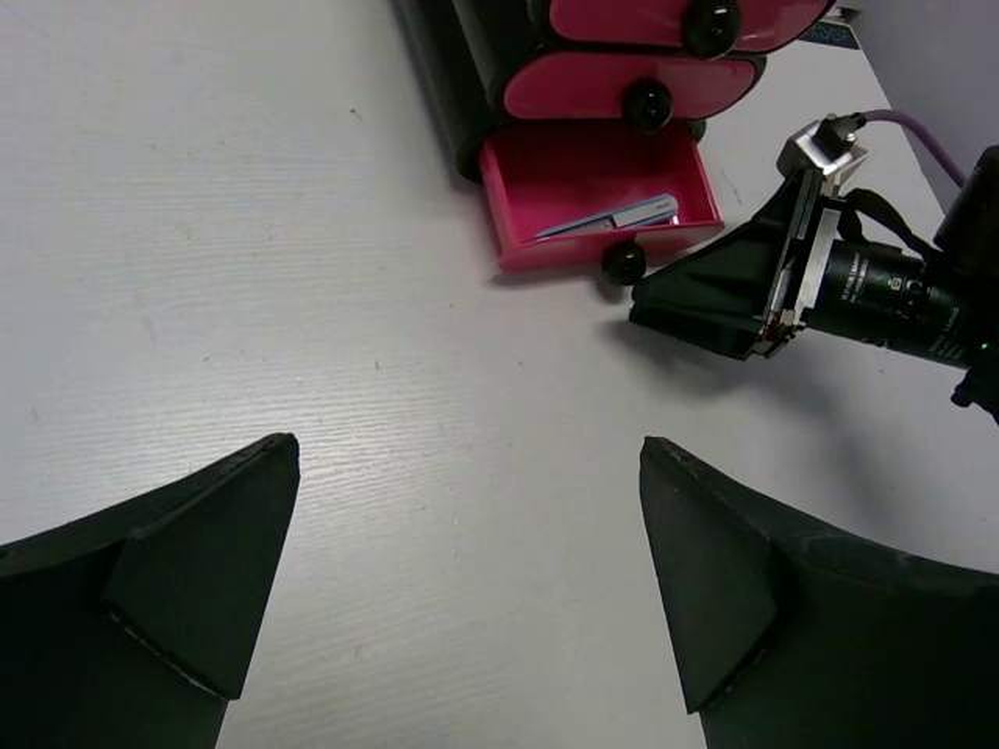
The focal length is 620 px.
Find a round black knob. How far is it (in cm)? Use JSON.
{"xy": [647, 110], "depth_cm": 36.1}
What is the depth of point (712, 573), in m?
0.099
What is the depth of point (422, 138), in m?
0.418
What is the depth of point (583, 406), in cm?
39.2
